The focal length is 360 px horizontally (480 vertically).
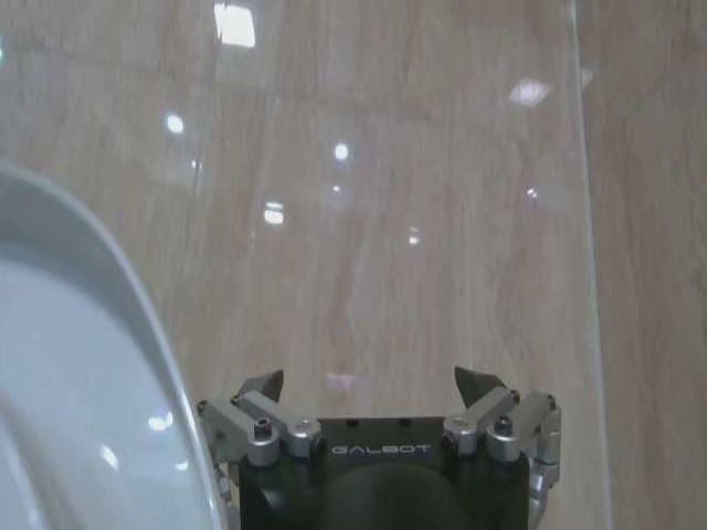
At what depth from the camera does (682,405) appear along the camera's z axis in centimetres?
47.2

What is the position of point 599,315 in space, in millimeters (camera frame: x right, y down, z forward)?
(409, 52, 598)

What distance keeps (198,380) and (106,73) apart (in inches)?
16.75

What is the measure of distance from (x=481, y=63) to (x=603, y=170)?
26.4cm

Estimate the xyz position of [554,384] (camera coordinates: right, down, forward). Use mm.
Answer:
(324, 136, 584)

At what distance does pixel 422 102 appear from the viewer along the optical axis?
64.9 cm

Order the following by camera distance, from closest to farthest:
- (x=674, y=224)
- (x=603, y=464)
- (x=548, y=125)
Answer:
1. (x=674, y=224)
2. (x=603, y=464)
3. (x=548, y=125)

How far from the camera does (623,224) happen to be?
57.4 centimetres

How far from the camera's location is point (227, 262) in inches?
21.88

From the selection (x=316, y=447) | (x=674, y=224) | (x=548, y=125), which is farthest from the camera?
(x=548, y=125)

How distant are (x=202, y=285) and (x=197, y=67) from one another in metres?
0.294

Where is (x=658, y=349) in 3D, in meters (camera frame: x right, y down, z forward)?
(0.432, 0.080, 0.506)

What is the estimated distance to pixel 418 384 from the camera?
0.556 m

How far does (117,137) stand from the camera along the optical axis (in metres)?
0.578

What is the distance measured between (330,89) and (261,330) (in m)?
0.338

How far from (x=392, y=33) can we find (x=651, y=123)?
1.450ft

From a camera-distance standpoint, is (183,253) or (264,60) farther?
(264,60)

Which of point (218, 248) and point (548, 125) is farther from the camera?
point (548, 125)

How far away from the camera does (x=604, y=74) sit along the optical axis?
0.638 metres

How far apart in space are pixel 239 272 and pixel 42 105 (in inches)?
15.26

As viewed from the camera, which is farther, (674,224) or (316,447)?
(674,224)

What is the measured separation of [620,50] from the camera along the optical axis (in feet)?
2.001

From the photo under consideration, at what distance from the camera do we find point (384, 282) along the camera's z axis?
0.577m
